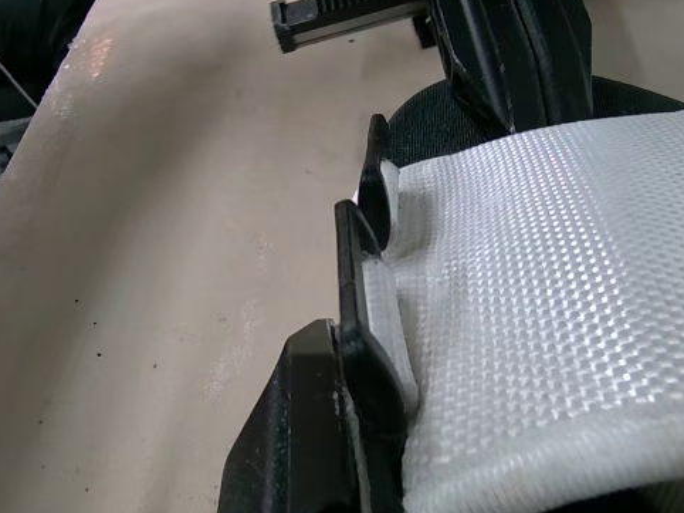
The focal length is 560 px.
Which is nearer to us in this shot, the surface at column 317, row 404 or the surface at column 260, row 159? Answer in JSON.
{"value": "surface at column 317, row 404"}
What's farther from the viewpoint: the surface at column 456, row 61 or the surface at column 650, row 289? Answer in JSON.
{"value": "surface at column 456, row 61"}
Kindly provide the distance between the surface at column 185, row 77 and the surface at column 491, row 2. Give it in cm. Answer in JSON.
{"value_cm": 16.3}
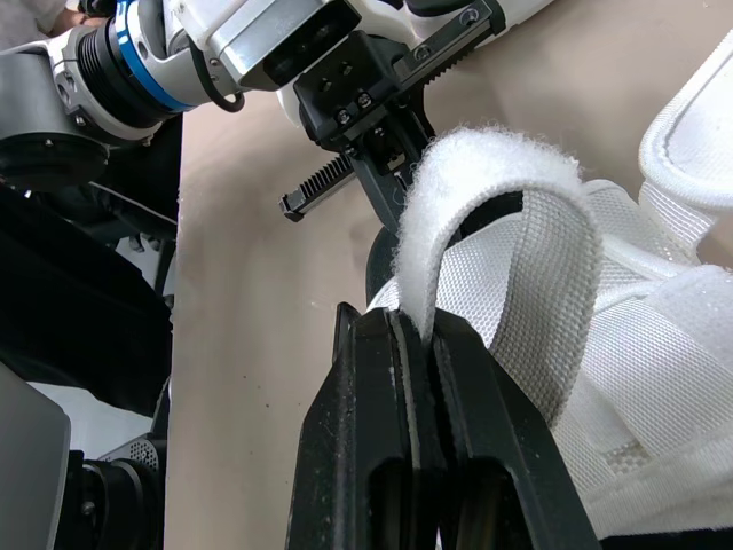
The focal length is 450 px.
Which is nearer to us in this shot, the surface at column 55, row 414 or the surface at column 517, row 92? Answer in JSON.
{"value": "surface at column 517, row 92"}
What's farther from the viewpoint: the surface at column 659, row 468 or the surface at column 157, row 120? Answer in JSON.
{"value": "surface at column 157, row 120"}
Kindly provide the distance between the surface at column 157, row 120 and the surface at column 25, row 394. Give it in cm. Answer in JSON.
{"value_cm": 18.8}
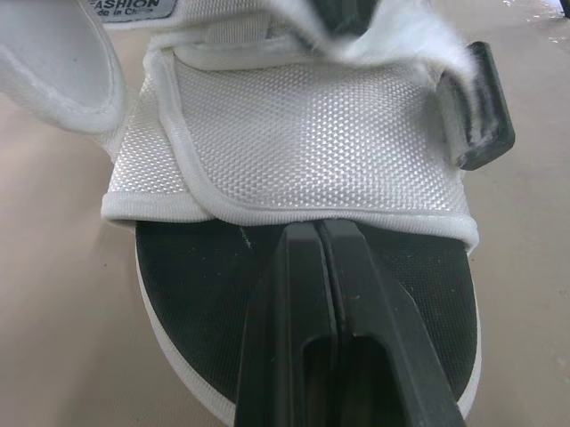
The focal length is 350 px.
Which is nearer to us in this shot, the surface at column 387, row 275 or the surface at column 156, row 87? Answer in JSON.
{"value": "surface at column 387, row 275"}
Kindly provide the distance between the surface at column 120, row 219 and the surface at column 469, row 228. Give it in cm. Answer in JSON.
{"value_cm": 10.8}
